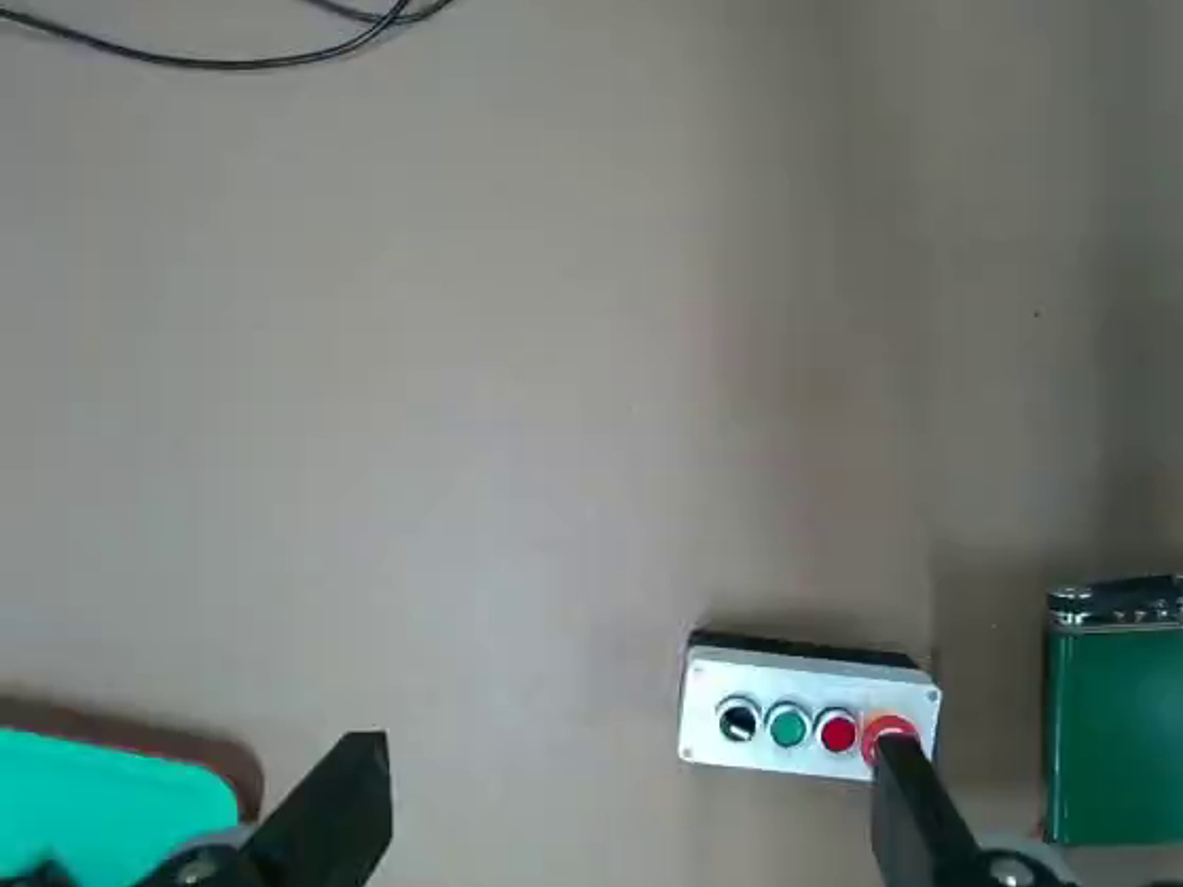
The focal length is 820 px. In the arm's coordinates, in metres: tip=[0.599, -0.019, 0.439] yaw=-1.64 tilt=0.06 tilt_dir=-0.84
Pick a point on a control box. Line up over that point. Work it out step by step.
Control box: at (803, 710)
Spot straight below the gripper: (653, 501)
Offset right in the image ≈ 0.098 m
Offset up in the image ≈ -0.131 m
Image right, in the arm's axes = (cos(yaw), sin(yaw)) = (cos(-1.64), sin(-1.64)) = (-0.069, -0.998)
Image up, in the arm's axes = (-sin(yaw), cos(yaw)) = (0.998, -0.069)
Move = offset right × image right + offset up × image up = 0.098 × (-0.069, -0.998) + (-0.131) × (0.998, -0.069) = (-0.137, -0.089) m
Goal = tip + move = (0.599, -0.019) + (-0.137, -0.089) = (0.462, -0.108) m
Distance to move = √((-0.137)² + (-0.089)²) = 0.163 m
Lined up already (within 0.02 m)? 0.163 ≥ 0.02, so no
